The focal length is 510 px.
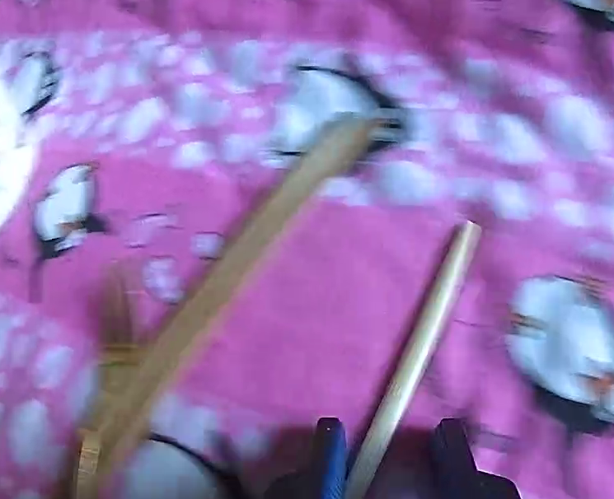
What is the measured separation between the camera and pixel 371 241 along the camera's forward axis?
0.15m

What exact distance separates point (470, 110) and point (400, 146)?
28 millimetres

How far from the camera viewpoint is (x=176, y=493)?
125 millimetres

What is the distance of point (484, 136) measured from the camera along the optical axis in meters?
0.16

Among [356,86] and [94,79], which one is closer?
[356,86]

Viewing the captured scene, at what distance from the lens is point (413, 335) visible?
0.440 feet

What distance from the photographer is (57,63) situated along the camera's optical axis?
252mm

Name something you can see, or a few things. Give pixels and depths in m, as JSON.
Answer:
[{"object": "lone chopstick", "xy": [417, 354], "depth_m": 0.130}]

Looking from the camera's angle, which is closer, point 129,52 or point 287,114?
point 287,114

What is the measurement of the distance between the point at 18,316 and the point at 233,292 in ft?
0.30

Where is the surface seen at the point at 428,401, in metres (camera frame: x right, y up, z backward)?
(0.031, -0.039, -0.125)

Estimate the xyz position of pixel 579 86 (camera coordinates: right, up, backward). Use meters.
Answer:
(0.092, 0.060, -0.153)

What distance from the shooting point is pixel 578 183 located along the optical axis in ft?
0.48

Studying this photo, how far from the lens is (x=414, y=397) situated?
126 mm

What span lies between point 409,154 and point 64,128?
16.9cm

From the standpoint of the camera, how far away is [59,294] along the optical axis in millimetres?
172

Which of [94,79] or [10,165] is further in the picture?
[94,79]

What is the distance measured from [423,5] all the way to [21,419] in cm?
20.7
